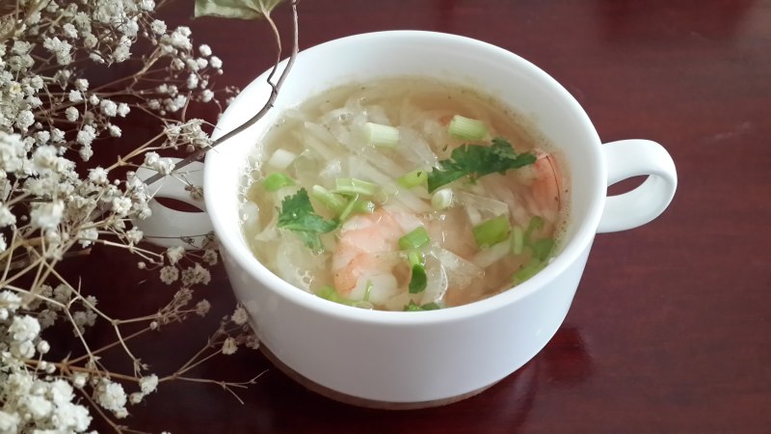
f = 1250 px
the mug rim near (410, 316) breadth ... 10 centimeters
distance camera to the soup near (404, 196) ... 38 centimeters
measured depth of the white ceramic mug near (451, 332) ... 32 centimeters
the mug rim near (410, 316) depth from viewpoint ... 32 centimeters
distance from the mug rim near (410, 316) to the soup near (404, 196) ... 7 centimeters
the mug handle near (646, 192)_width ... 2 centimeters
